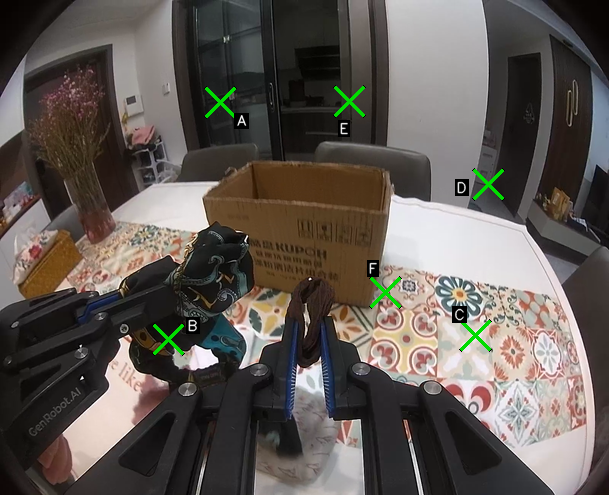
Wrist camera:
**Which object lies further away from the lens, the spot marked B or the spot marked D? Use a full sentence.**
Of the spot marked B and the spot marked D, the one sitting further away is the spot marked D.

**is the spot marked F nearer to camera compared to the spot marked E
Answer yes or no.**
Yes

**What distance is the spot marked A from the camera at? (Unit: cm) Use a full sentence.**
The spot marked A has a depth from the camera of 141 cm.

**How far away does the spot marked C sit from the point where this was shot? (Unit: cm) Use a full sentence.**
The spot marked C is at a depth of 26 cm.

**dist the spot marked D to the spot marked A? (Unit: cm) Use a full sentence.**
Measured point to point, the spot marked D and the spot marked A are 354 cm apart.

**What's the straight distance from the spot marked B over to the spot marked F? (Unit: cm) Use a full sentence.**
The direct distance between the spot marked B and the spot marked F works out to 30 cm.

